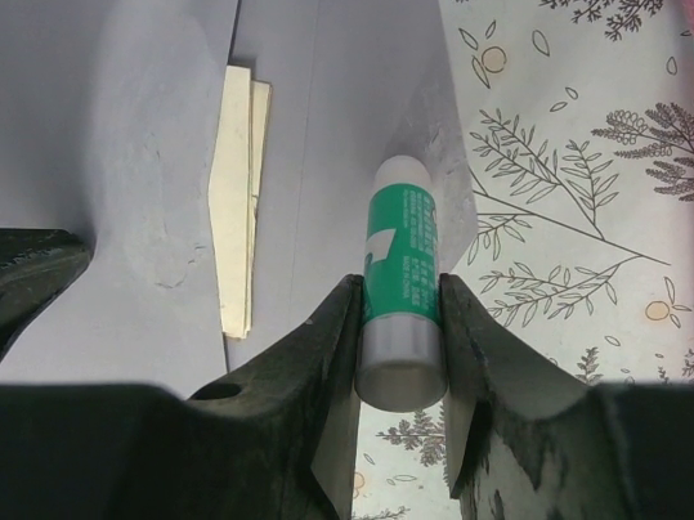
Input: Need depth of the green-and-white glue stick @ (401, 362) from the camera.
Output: About 111 millimeters.
